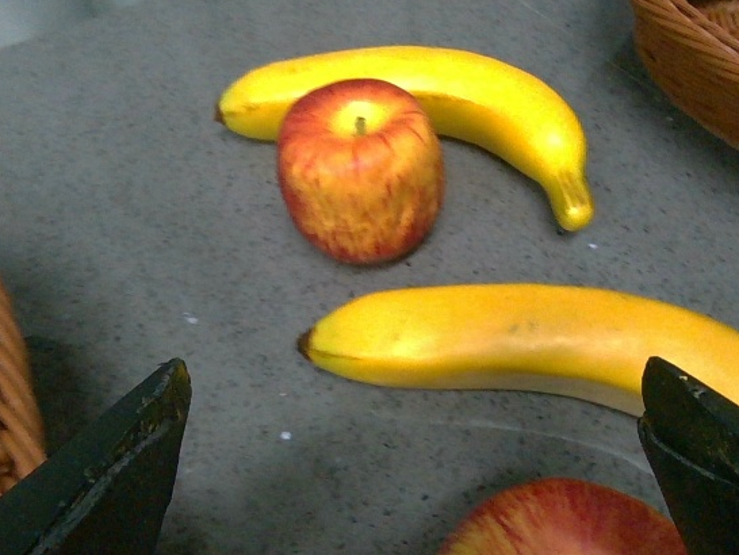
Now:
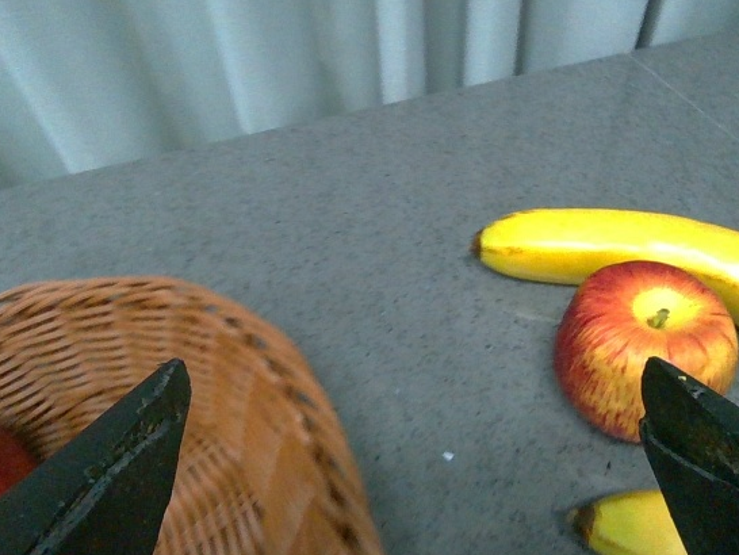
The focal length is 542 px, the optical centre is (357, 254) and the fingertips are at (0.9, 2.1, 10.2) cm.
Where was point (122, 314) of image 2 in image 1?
out of view
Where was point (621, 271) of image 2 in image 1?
[322, 92]
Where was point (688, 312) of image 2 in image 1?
[382, 115]
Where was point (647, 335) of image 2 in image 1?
[337, 143]
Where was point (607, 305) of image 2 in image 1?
[302, 123]
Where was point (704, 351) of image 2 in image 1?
[389, 146]
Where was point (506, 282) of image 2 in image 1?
[261, 147]
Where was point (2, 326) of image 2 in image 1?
out of view
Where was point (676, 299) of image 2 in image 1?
[372, 107]
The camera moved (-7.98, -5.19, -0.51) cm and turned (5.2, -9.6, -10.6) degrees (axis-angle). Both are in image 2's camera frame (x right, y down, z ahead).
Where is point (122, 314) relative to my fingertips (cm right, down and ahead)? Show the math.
Same point in image 1: out of view, so can't triangulate
Depth ≈ 24.2 cm
Right of the camera = (x - centre x) × depth / focal length = (122 - 357) × 24.2 / 542 = -10.5 cm
Down from the camera = (y - centre y) × depth / focal length = (314 - 254) × 24.2 / 542 = 2.7 cm
From the fingertips = (right, down, depth) - fingertips = (-10.5, 2.7, 24.2) - (0.9, 2.1, 10.2) = (-11.4, 0.6, 14.0) cm
Would the fingertips close on that exact spot? no
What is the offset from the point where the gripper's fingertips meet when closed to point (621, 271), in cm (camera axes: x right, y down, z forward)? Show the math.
Same point in image 1: (322, 92)
Lens distortion: small
With the camera's turn undone = (322, 92) rotated by (-5.2, 9.6, 10.6) degrees = (438, 148)
Parallax in x = 438 - 621 = -183 px
Pixels from centre = 438 - 357 = 81 px
Depth = (focal length × move right - pixels from centre × move ahead) / parallax = (542 × (-7.98) - 81 × (-0.51)) / (-183) = (-4325.16 - (-41.31)) / (-183) = -4283.85 / (-183) = 23.4 cm
Right of the camera = (x - centre x) × depth / focal length = (621 - 357) × 23.4 / 542 = 11.4 cm
Down from the camera = (y - centre y) × depth / focal length = (271 - 254) × 23.4 / 542 = 0.7 cm
From the fingertips = (right, down, depth) - fingertips = (11.4, 0.7, 23.4) - (0.9, 2.1, 10.2) = (10.5, -1.4, 13.2) cm
Would the fingertips close on that exact spot? no
